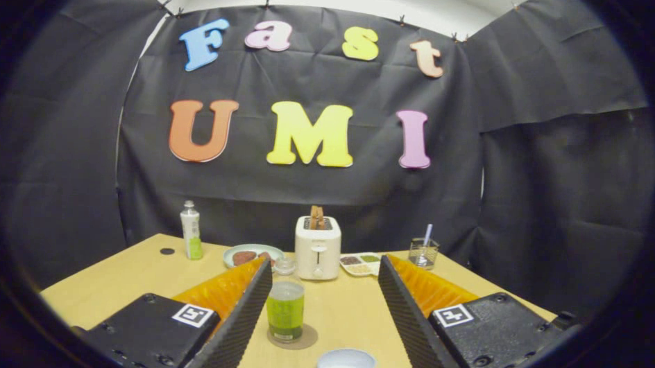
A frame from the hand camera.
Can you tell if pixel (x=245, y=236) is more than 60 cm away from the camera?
Yes
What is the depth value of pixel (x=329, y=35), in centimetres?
The depth is 88.5 cm.
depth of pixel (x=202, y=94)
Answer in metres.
About 0.801 m from the camera.
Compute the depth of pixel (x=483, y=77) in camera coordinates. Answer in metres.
It's about 0.863 m away.
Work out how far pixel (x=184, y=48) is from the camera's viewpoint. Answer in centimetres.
Roughly 74.0 cm from the viewpoint.
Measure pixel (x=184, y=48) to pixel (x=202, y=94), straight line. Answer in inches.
They're about 14.9 in apart.
